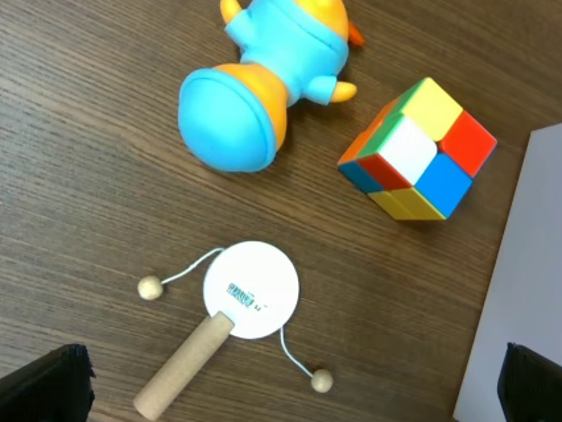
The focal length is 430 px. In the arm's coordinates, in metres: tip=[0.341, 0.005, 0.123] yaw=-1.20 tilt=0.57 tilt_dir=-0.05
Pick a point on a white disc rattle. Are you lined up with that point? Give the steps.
White disc rattle: at (251, 284)
Going straight down, the gripper lands at: (231, 295)
Offset right in the picture ≈ 0.011 m
Offset up in the picture ≈ 0.005 m
Picture right, in the arm's axes = (cos(yaw), sin(yaw)) = (cos(-1.20), sin(-1.20)) = (0.362, -0.932)
Picture up, in the arm's axes = (-sin(yaw), cos(yaw)) = (0.932, 0.362)
Move = offset right × picture right + offset up × picture up = 0.011 × (0.362, -0.932) + 0.005 × (0.932, 0.362) = (0.009, -0.008) m
New position = tip + move = (0.341, 0.005) + (0.009, -0.008) = (0.350, -0.003) m
Length of the move = √(0.009² + (-0.008)²) = 0.012 m
Lined up (within 0.02 m)? 0.012 < 0.02, so yes
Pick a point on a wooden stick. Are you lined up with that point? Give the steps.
Wooden stick: at (210, 334)
Going straight down, the gripper lands at: (231, 295)
Offset right in the picture ≈ -0.010 m
Offset up in the picture ≈ -0.018 m
Picture right, in the arm's axes = (cos(yaw), sin(yaw)) = (cos(-1.20), sin(-1.20)) = (0.362, -0.932)
Picture up, in the arm's axes = (-sin(yaw), cos(yaw)) = (0.932, 0.362)
Move = offset right × picture right + offset up × picture up = -0.010 × (0.362, -0.932) + (-0.018) × (0.932, 0.362) = (-0.020, 0.003) m
New position = tip + move = (0.341, 0.005) + (-0.020, 0.003) = (0.321, 0.008) m
Length of the move = √((-0.020)² + 0.003²) = 0.02022 m
Lined up (within 0.02 m)? 0.02022 ≥ 0.02, so no
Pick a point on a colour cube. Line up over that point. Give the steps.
Colour cube: at (412, 161)
Going straight down, the gripper lands at: (231, 295)
Offset right in the picture ≈ 0.079 m
Offset up in the picture ≈ 0.066 m
Picture right, in the arm's axes = (cos(yaw), sin(yaw)) = (cos(-1.20), sin(-1.20)) = (0.362, -0.932)
Picture up, in the arm's axes = (-sin(yaw), cos(yaw)) = (0.932, 0.362)
Move = offset right × picture right + offset up × picture up = 0.079 × (0.362, -0.932) + 0.066 × (0.932, 0.362) = (0.090, -0.050) m
New position = tip + move = (0.341, 0.005) + (0.090, -0.050) = (0.431, -0.045) m
Length of the move = √(0.090² + (-0.050)²) = 0.103 m
Lined up before moving (within 0.02 m)? 0.103 ≥ 0.02, so no
